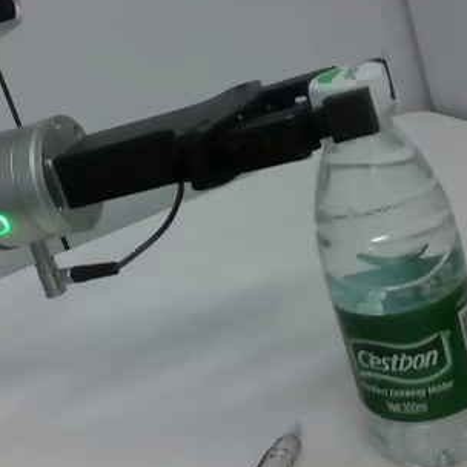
(1) How far does the bottle extend at its longest?
Solution: 0.181 metres
(2) What depth does the camera see the bottle at?
Solution: 0.380 metres
(3) open gripper how much for the bottle?
Solution: 0.058 metres
